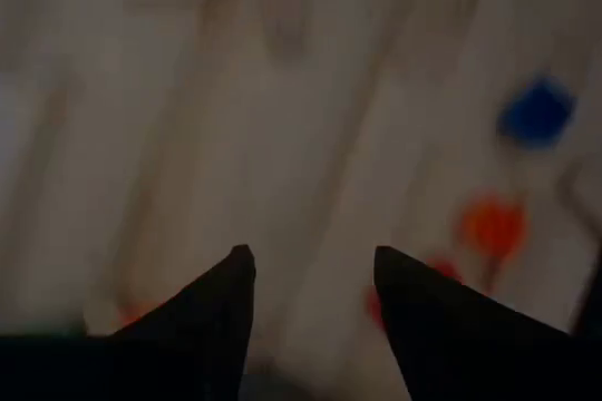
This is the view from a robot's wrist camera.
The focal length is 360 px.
how much do we shift the wrist sideways to center the fingers on the small blue block at (534, 118)
Round it. Answer in a sentence.
=> With respect to the gripper tips, the lateral displacement of the small blue block at (534, 118) is 6 inches right.
How much farther forward along the tool axis is the small blue block at (534, 118) than the fingertips? Round it. Answer in a sentence.
=> In the gripper's forward direction, the gap from the tips to the small blue block at (534, 118) measures 6 inches.
What's the vertical misalignment between the gripper heading and the small blue block at (534, 118), seen in the wrist cam? Round it. Answer in a sentence.
=> According to the wrist camera, the small blue block at (534, 118) sits relative to the claw's center line at 1 inch up.
